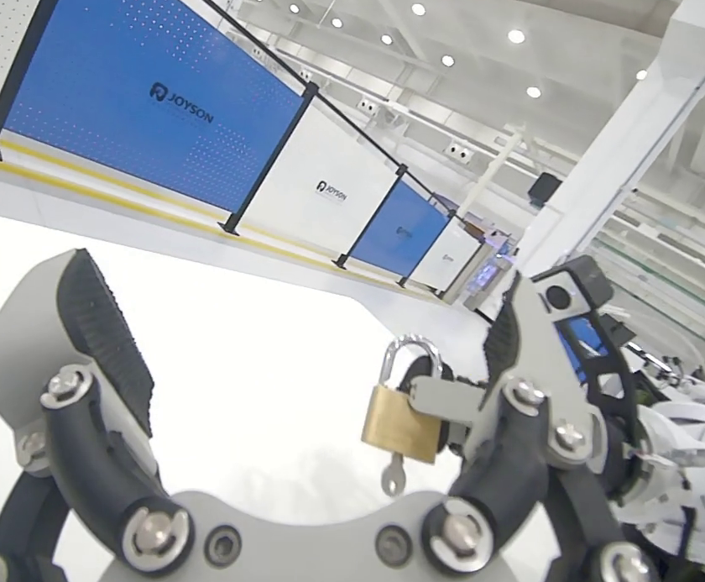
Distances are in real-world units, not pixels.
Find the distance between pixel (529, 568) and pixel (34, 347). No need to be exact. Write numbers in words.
fifty-eight centimetres
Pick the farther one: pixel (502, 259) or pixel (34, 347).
pixel (502, 259)
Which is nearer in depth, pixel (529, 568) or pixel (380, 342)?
pixel (529, 568)
